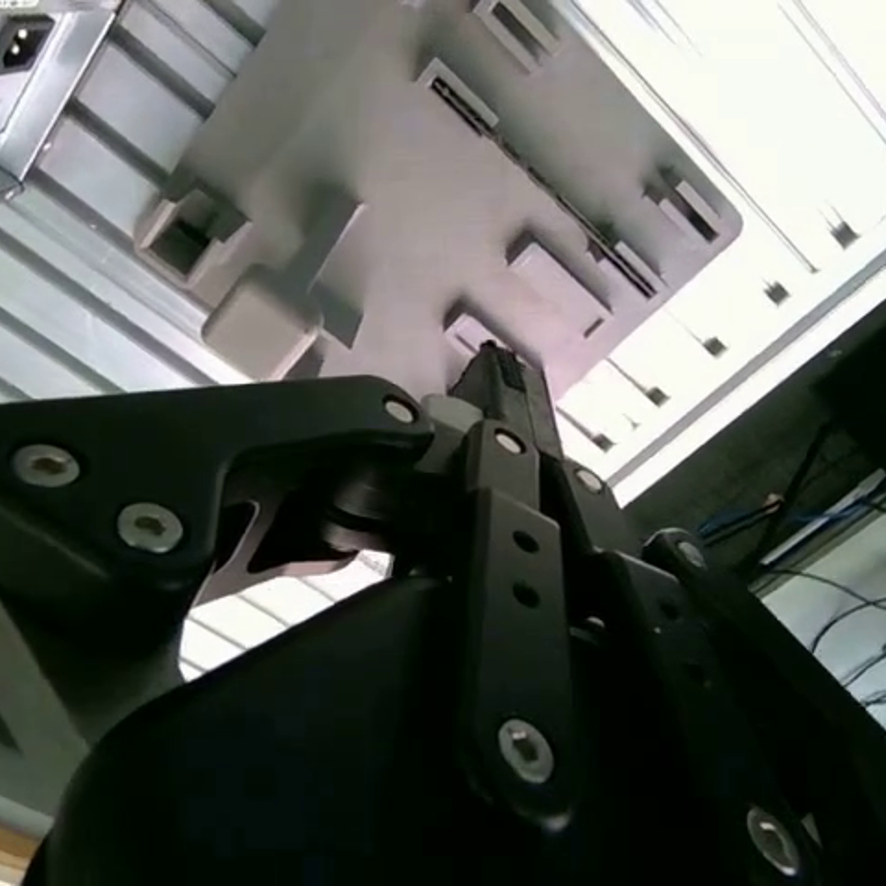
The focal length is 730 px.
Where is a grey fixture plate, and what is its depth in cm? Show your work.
Location: (331, 111)
Edges: (244, 68), (640, 323)
Apparent size = √((640 − 244)² + (323 − 68)²) = 471 px
True size ≈ 21.7 cm
Depth = focal length × true size / apparent size = 730 × 21.7 / 471 = 33.6 cm
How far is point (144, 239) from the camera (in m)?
0.31
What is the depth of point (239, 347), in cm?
23.0
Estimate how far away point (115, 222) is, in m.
0.36
